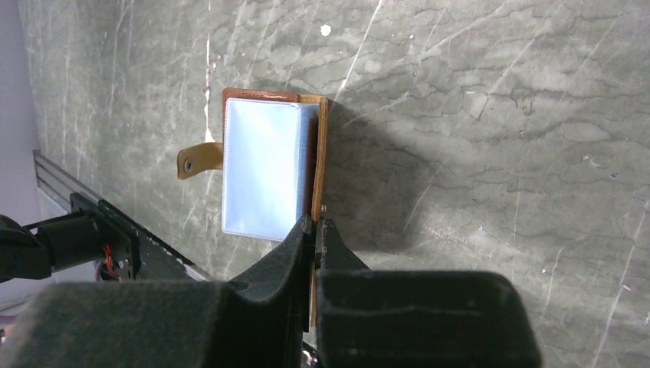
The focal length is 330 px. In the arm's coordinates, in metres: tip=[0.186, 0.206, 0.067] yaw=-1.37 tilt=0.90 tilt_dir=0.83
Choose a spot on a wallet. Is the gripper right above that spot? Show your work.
Wallet: at (269, 155)
Going straight down, the gripper lands at: (381, 199)
Error right in the image: about -0.036 m
Error up in the image: about 0.029 m
Image right, in the arm's axes = (cos(yaw), sin(yaw)) = (cos(-1.37), sin(-1.37)) = (0.199, -0.980)
Image up, in the arm's axes = (-sin(yaw), cos(yaw)) = (0.980, 0.199)
Move = error right * image right + error up * image up = -0.036 * (0.199, -0.980) + 0.029 * (0.980, 0.199) = (0.021, 0.041) m
Goal = tip + move = (0.186, 0.206) + (0.021, 0.041) = (0.207, 0.247) m
Length of the move = sqrt(0.021^2 + 0.041^2) = 0.046 m
Lined up (within 0.02 m)? 0.046 >= 0.02, so no
